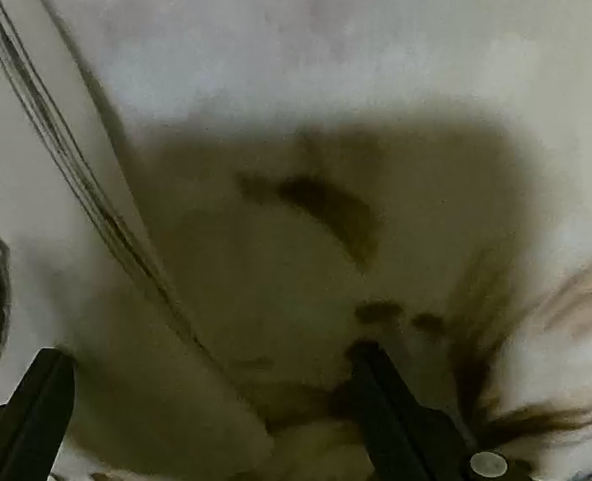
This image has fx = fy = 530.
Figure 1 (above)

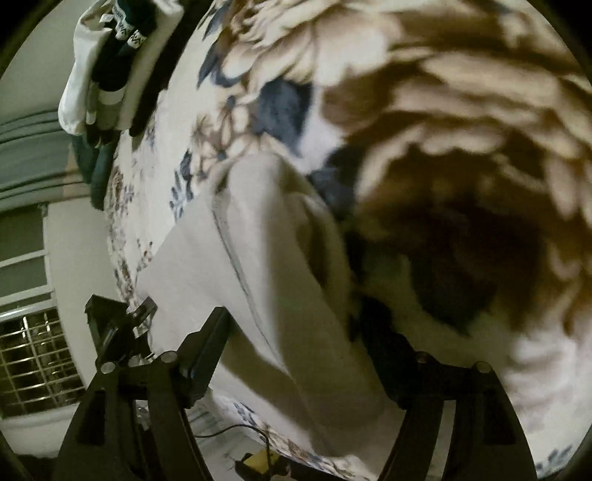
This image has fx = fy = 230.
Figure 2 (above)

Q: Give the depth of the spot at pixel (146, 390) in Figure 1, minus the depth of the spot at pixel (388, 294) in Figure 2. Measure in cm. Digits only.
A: 3.0
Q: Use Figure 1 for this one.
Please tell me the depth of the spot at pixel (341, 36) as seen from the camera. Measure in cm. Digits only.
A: 7.6
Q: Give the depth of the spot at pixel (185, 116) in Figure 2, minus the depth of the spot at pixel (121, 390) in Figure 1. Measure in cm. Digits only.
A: 5.5
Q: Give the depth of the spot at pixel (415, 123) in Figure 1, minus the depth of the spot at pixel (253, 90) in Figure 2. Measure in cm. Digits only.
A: -2.3
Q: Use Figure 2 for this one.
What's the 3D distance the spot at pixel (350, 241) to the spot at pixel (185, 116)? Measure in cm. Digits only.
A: 19.2
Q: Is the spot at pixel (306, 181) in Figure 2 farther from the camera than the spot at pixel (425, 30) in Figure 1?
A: yep
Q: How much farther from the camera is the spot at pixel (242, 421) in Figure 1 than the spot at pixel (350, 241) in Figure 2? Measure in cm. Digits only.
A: 2.3
